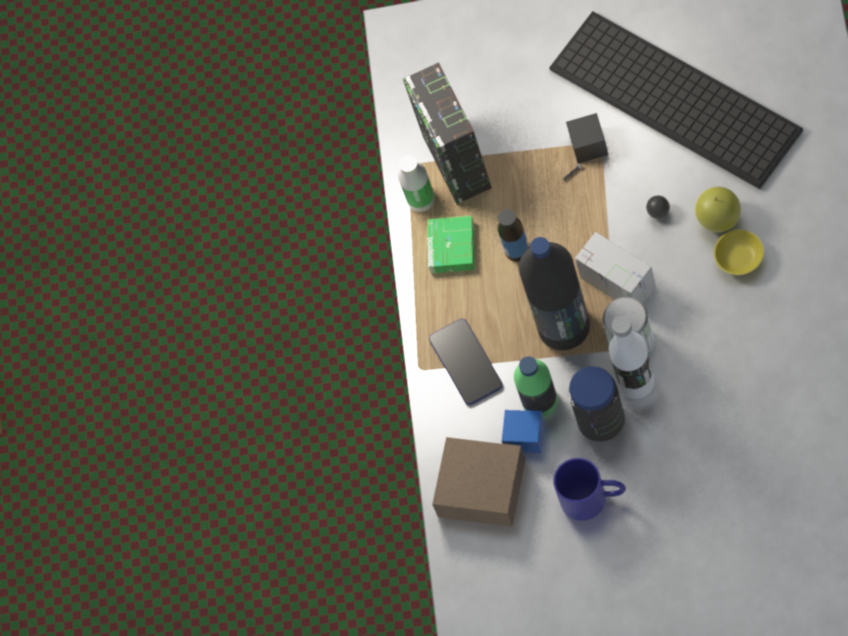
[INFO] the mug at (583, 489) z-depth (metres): 5.28
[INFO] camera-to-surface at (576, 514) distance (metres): 5.24
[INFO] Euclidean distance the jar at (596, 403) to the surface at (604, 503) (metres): 0.18
